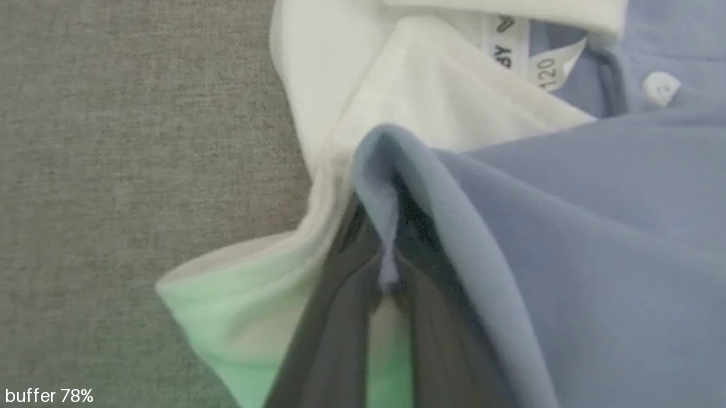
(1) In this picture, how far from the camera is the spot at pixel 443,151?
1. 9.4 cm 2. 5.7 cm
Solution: 1
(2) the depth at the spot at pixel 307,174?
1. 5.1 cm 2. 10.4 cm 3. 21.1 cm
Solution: 2
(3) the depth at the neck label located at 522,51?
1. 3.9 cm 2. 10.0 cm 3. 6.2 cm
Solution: 2
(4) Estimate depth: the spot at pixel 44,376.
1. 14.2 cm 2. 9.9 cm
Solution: 2
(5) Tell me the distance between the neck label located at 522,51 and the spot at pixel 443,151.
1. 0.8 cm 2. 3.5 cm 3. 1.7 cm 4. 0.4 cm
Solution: 2
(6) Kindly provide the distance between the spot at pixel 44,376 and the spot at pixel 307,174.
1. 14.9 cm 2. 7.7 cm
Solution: 2
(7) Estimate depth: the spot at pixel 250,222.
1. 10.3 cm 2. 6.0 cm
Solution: 1
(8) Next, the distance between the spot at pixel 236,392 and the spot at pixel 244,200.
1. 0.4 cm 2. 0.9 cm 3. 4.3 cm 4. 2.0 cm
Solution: 3
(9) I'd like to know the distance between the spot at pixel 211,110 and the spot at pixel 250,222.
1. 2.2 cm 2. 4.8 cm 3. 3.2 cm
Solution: 3
